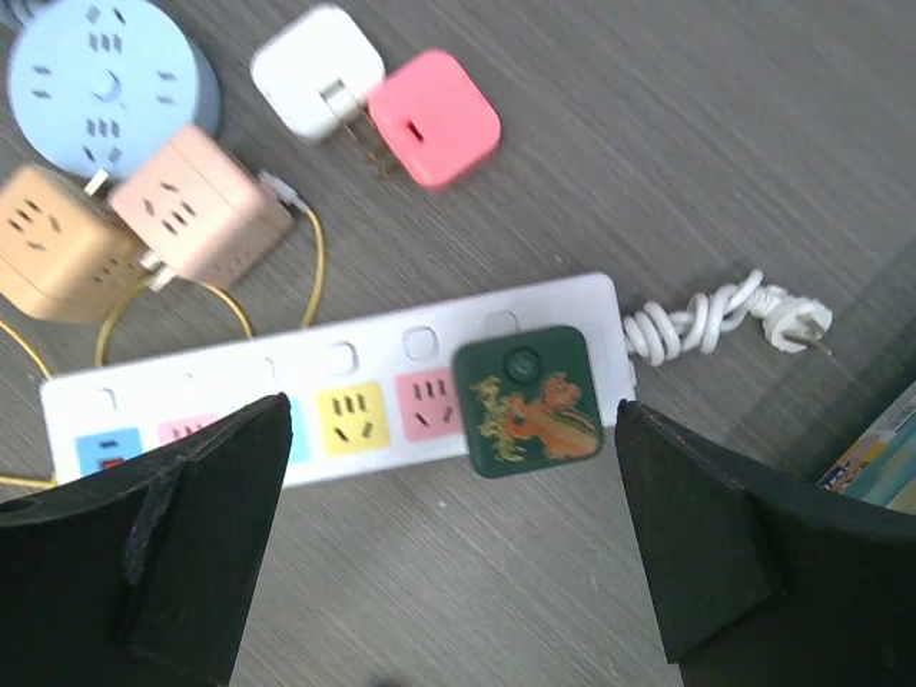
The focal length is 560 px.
Q1. Rotate this picture by 180°. Which side is the white power strip located at (109, 414) on relative to the dark green cube plug located at (525, 385), right or left?
A: left
B: right
A1. B: right

Q2. When the pink adapter located at (437, 122) is spotted before the white power strip located at (109, 414) during a straight side-to-side glance across the photo, toward which side, right or left, is the glance moving?
A: right
B: left
A2. B: left

